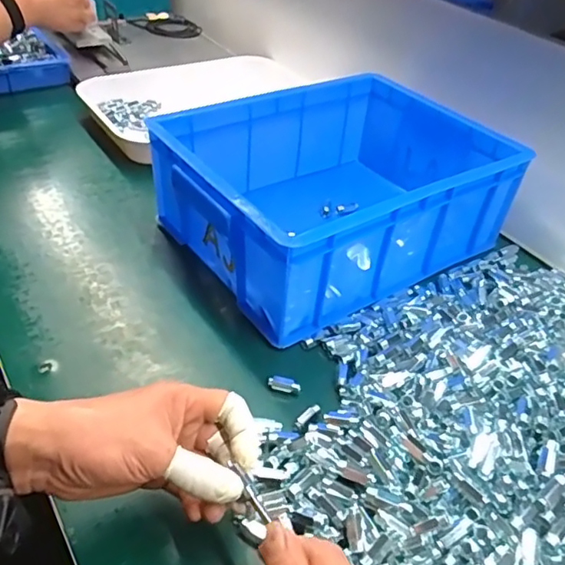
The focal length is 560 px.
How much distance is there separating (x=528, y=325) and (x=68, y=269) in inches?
18.07

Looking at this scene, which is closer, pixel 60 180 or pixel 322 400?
pixel 322 400

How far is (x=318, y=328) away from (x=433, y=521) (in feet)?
0.681

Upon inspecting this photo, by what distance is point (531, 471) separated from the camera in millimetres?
404

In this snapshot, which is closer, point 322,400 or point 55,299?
point 322,400

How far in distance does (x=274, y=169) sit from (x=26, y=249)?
0.311 metres

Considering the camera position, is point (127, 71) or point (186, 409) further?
point (127, 71)

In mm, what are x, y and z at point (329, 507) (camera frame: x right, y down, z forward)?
(33, 158, 394)

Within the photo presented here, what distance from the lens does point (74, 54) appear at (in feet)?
3.143

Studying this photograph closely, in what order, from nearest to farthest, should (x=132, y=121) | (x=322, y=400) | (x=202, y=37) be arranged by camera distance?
1. (x=322, y=400)
2. (x=132, y=121)
3. (x=202, y=37)

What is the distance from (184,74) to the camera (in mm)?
928

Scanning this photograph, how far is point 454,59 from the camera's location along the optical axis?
2.332ft

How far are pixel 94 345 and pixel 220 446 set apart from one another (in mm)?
191

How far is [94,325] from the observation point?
1.741 feet

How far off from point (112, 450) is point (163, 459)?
0.098 feet

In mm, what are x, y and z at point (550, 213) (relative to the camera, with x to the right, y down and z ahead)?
(309, -79, 648)

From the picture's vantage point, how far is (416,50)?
2.493ft

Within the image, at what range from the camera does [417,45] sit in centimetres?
75.4

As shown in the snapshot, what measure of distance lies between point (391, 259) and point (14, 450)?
1.302ft

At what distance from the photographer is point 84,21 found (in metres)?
0.914

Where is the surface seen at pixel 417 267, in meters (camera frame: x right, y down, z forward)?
(0.148, -0.016, 0.611)

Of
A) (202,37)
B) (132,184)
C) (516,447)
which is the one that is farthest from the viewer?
(202,37)

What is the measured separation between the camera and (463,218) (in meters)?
0.611
